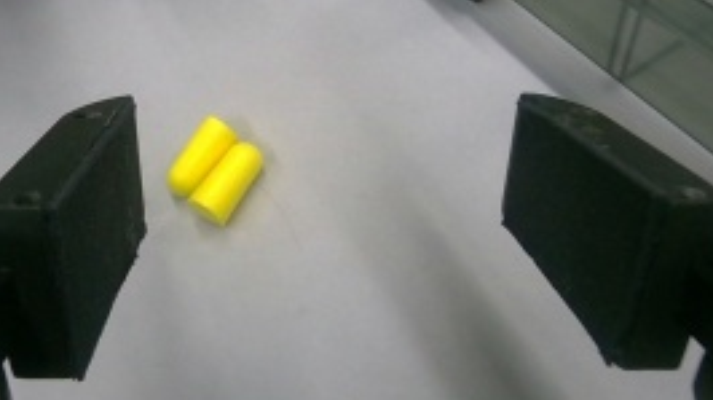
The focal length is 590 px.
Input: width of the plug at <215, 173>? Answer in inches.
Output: 0.9
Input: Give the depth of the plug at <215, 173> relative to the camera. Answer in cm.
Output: 16.5
